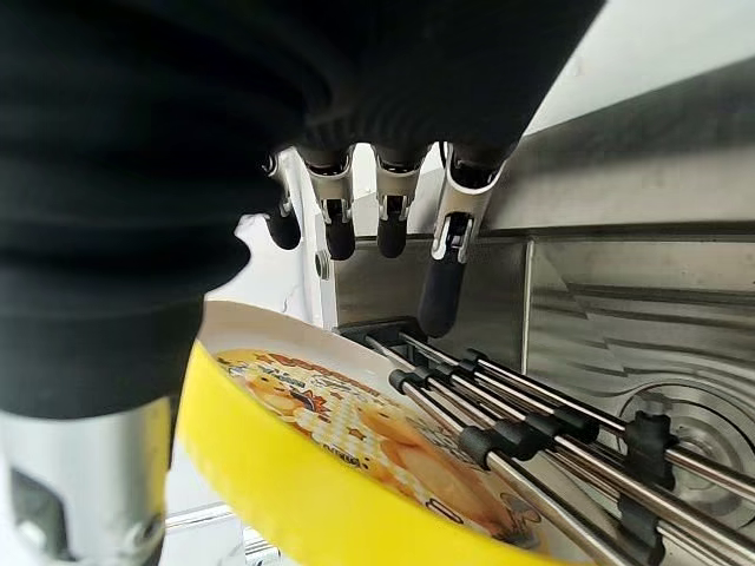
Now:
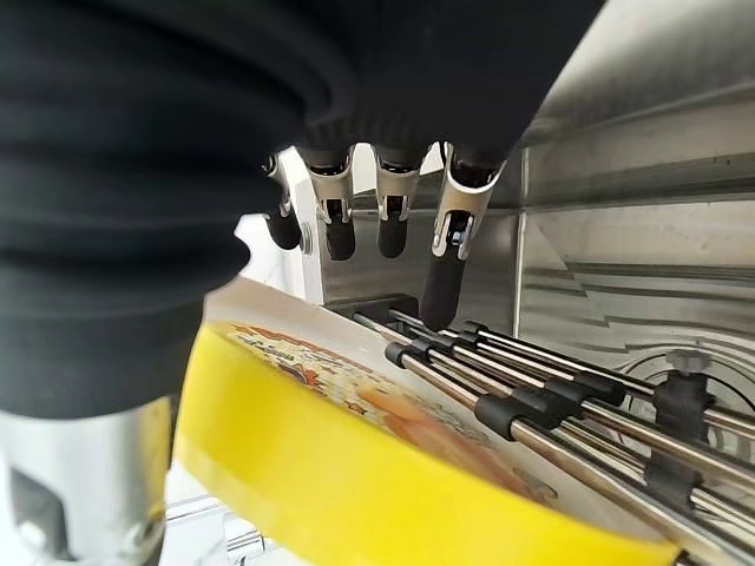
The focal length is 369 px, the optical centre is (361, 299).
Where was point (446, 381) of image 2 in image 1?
[438, 411]
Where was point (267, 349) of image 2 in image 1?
[282, 377]
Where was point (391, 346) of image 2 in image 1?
[394, 373]
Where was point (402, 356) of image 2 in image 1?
[403, 384]
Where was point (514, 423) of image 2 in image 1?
[490, 455]
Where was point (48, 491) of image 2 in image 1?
on the gripper
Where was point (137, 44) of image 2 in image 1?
on the gripper
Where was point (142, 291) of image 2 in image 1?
on the gripper
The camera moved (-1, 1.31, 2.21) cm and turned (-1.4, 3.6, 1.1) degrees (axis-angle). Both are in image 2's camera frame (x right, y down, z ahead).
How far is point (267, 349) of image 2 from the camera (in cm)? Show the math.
Same point in image 1: (282, 377)
Lens distortion: small
Without the rotation = (282, 377) rotated by (1.4, -3.6, -1.1) degrees = (259, 370)
Parallax in y = 370 − 349 = 21 px
Pixels from centre = 370 − 299 = 71 px
Depth = (focal length × move down − pixels from centre × move ahead) ÷ parallax = (369 × 1.31 − 71 × 2.21) ÷ 21 = (483.39 − 156.91) ÷ 21 = 326.48 ÷ 21 = 15.5 cm
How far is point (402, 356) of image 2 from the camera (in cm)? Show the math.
Same point in image 1: (403, 384)
Lens distortion: small
Without the rotation = (403, 384) rotated by (1.4, -3.6, -1.1) degrees = (381, 374)
Parallax in x = 381 − 402 = -21 px
Pixels from centre = 381 − 361 = 20 px
Depth = (focal length × move right − pixels from centre × move ahead) ÷ parallax = (369 × (-1) − 20 × 2.21) ÷ (-21) = (-369 − 44.2) ÷ (-21) = -413.2 ÷ (-21) = 19.7 cm
